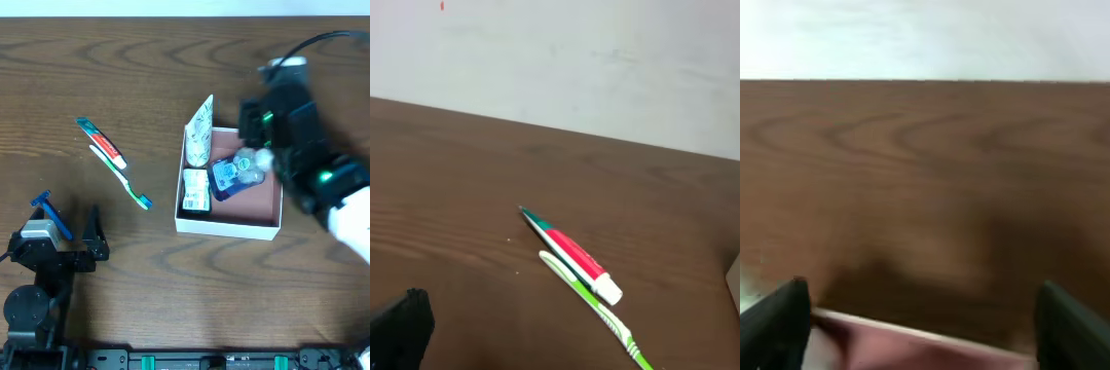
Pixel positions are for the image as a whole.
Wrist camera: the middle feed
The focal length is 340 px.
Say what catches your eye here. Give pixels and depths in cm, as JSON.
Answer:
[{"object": "green toothbrush", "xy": [613, 321], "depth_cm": 27.7}, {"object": "red-green toothpaste", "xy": [575, 255], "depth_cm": 32.1}]

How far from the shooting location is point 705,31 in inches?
20.29

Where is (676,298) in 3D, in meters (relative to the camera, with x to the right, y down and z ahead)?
(0.119, 0.111, 0.316)

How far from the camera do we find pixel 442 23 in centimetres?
54.7

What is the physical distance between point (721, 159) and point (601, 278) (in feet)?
1.451

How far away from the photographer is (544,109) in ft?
1.994

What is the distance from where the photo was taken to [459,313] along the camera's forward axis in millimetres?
275

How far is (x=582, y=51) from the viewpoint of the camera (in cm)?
55.0

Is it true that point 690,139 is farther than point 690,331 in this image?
Yes

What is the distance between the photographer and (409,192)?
40.1 cm

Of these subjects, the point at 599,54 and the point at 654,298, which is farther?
the point at 599,54

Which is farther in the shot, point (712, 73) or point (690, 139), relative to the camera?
point (690, 139)

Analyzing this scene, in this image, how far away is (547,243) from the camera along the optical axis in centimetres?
34.1

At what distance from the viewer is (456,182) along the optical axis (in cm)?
43.1

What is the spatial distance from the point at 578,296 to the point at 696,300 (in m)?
0.120

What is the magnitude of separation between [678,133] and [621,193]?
0.228 meters

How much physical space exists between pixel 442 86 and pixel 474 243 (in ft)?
1.191

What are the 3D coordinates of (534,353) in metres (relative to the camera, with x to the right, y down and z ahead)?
(-0.015, 0.128, 0.254)
